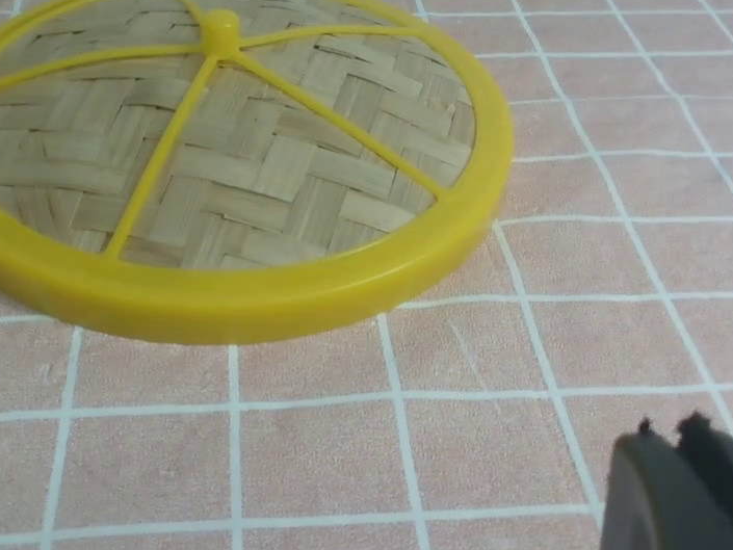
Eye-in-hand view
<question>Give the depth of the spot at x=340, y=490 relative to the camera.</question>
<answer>Around 25.6 centimeters.</answer>
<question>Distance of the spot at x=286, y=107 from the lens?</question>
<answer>Around 33.4 centimeters.</answer>
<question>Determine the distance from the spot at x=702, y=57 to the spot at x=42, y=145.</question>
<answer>Around 29.5 centimeters.</answer>
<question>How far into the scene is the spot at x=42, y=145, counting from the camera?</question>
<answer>Around 32.1 centimeters.</answer>
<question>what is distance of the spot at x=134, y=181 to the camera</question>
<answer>Around 30.8 centimeters.</answer>
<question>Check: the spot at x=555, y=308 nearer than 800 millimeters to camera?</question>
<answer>Yes.</answer>
